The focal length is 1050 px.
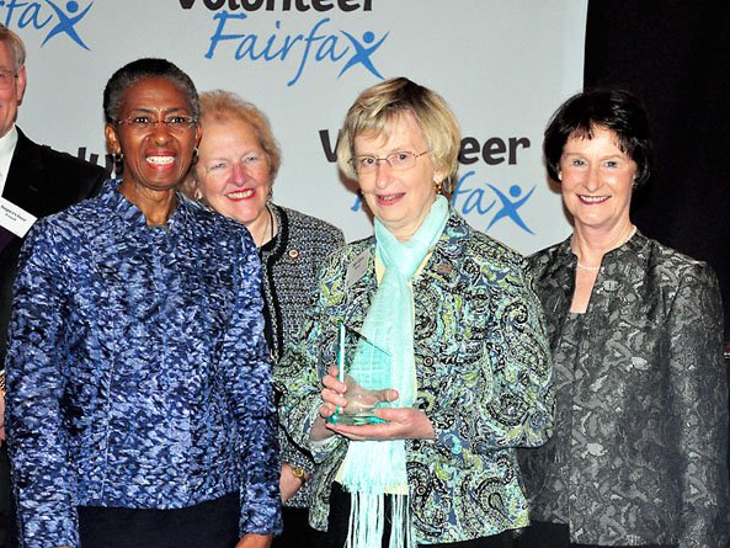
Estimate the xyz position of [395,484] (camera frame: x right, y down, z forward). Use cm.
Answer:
(8, 52, 259)

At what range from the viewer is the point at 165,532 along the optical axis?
2.40m

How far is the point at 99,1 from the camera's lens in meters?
4.44

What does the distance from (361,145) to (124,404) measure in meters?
0.92

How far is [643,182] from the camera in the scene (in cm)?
309

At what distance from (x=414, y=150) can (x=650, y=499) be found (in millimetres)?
1127

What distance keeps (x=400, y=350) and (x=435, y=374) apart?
0.11m

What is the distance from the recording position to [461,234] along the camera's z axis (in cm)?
276

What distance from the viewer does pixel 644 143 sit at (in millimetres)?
3040

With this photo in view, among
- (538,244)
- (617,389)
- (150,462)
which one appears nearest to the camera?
(150,462)

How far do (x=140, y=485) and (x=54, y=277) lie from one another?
0.51m

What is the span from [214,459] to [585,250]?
4.31 feet

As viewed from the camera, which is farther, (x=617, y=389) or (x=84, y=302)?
(x=617, y=389)

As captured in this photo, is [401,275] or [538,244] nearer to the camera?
[401,275]

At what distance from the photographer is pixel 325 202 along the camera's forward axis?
429cm

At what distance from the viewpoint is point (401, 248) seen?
2759 mm

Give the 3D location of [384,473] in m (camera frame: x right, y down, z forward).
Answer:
(0.05, 0.49, 2.57)

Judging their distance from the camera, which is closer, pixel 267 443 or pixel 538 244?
pixel 267 443

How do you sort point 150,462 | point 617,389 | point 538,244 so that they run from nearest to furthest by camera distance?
point 150,462, point 617,389, point 538,244

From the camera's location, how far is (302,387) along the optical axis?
2792mm

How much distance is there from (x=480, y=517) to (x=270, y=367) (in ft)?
2.08

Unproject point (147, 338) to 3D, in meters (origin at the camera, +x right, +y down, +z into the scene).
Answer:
(-0.50, 0.15, 2.42)

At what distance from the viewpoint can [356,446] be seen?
2660 mm
